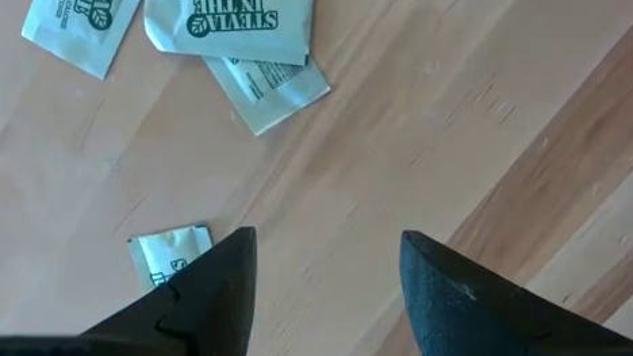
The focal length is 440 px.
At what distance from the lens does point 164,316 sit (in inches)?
2.45

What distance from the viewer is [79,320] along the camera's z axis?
0.194m

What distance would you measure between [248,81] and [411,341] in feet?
0.459

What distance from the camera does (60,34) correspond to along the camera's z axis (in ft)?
0.533

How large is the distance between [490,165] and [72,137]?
0.570 ft

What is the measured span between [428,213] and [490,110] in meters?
0.050

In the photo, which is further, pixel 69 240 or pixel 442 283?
pixel 69 240

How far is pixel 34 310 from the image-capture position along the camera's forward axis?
7.52 inches

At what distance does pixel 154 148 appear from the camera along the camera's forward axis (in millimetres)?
177

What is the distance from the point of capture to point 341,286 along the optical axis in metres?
0.198

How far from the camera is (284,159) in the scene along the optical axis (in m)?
0.182

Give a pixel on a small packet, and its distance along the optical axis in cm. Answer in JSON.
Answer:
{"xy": [168, 255], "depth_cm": 18.8}

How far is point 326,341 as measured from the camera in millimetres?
205

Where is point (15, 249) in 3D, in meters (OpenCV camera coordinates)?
(-0.131, 0.031, 0.183)

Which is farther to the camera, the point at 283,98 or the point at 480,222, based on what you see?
the point at 480,222

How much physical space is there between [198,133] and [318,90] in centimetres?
5.2

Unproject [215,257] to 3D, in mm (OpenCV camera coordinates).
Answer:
(-20, 16, 86)

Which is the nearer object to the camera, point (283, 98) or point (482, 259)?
point (283, 98)
